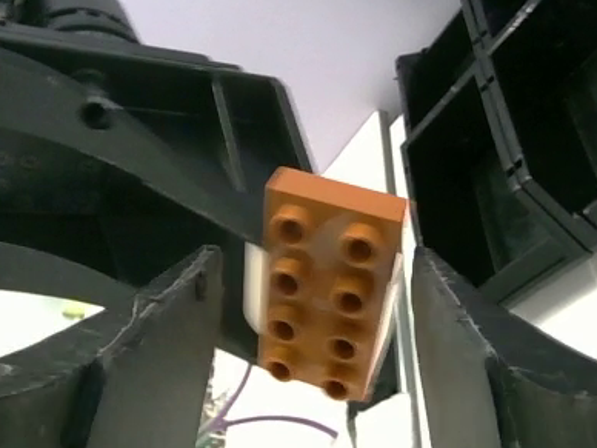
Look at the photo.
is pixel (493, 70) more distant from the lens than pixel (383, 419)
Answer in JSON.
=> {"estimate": false}
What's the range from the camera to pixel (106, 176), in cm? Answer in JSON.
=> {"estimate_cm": 20.5}
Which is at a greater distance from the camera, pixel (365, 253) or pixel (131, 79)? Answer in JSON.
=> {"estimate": "pixel (131, 79)"}
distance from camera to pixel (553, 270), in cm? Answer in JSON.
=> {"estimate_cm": 42.3}
